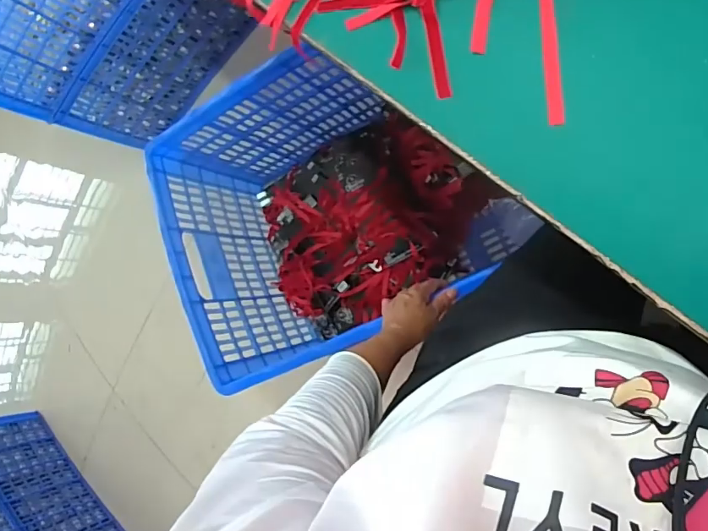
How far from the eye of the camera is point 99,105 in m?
1.64

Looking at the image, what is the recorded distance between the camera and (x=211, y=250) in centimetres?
115.4

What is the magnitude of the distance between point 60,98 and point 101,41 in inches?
10.18

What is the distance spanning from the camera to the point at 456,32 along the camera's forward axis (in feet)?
1.17

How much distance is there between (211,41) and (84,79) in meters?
0.47

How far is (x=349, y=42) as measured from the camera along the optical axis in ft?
1.28

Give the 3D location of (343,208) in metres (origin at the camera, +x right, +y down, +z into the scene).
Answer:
(-0.026, -0.131, 1.220)

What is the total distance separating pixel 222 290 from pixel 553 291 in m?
0.78

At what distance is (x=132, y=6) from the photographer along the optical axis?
1338mm

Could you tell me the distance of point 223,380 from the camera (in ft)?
3.20

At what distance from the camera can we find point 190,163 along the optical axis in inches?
46.64

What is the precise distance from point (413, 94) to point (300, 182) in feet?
3.19

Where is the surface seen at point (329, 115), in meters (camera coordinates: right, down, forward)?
(-0.069, -0.351, 1.211)

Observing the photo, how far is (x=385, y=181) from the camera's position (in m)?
1.09

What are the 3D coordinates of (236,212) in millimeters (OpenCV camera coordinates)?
(-312, -126, 1337)

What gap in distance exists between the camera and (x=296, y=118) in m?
1.17
